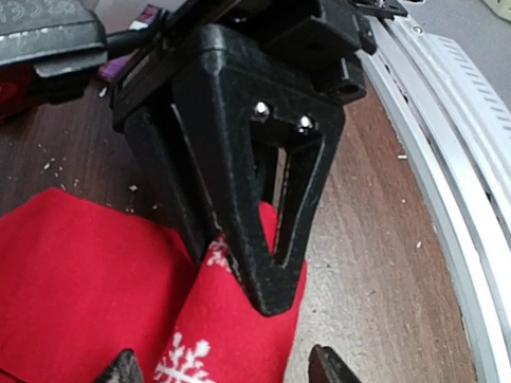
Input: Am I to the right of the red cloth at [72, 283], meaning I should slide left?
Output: yes
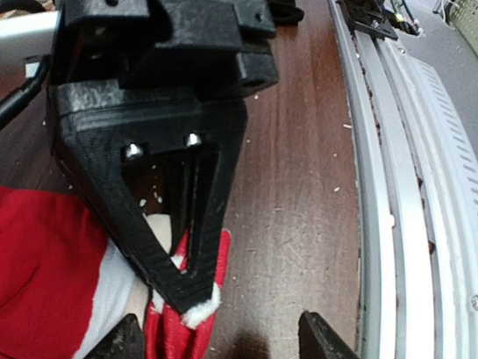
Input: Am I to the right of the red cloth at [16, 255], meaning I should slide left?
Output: yes
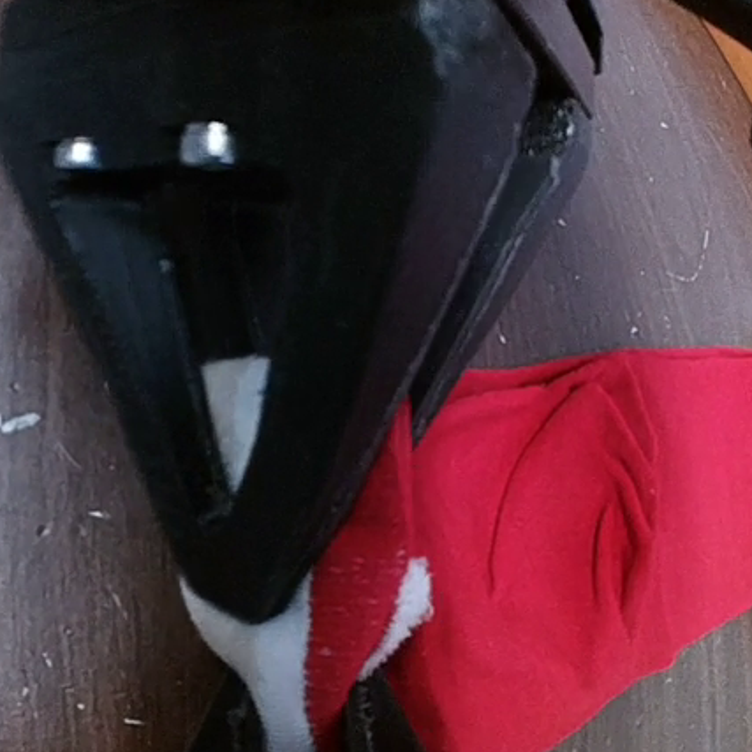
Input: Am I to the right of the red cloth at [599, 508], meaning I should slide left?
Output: no
